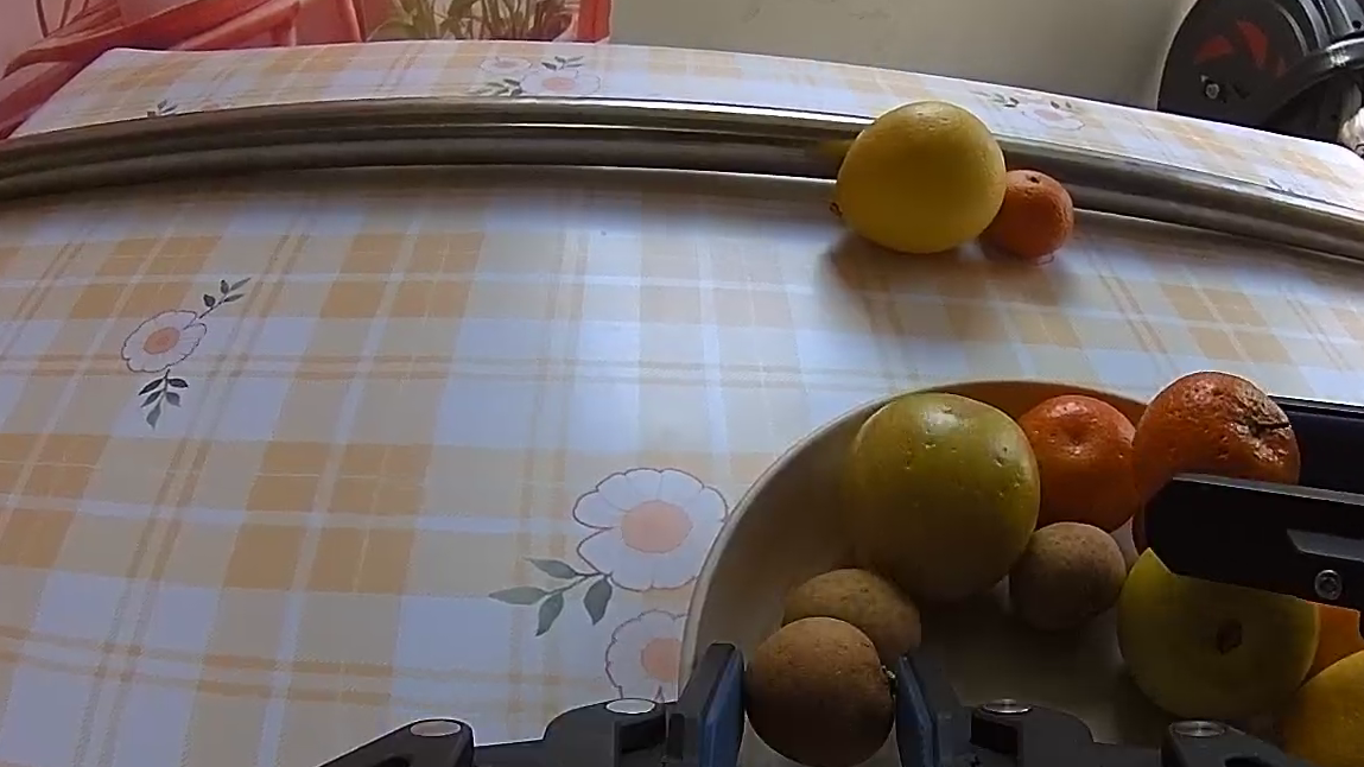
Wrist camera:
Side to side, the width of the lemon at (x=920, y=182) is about 6 cm.
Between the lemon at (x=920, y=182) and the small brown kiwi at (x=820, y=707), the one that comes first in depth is the small brown kiwi.
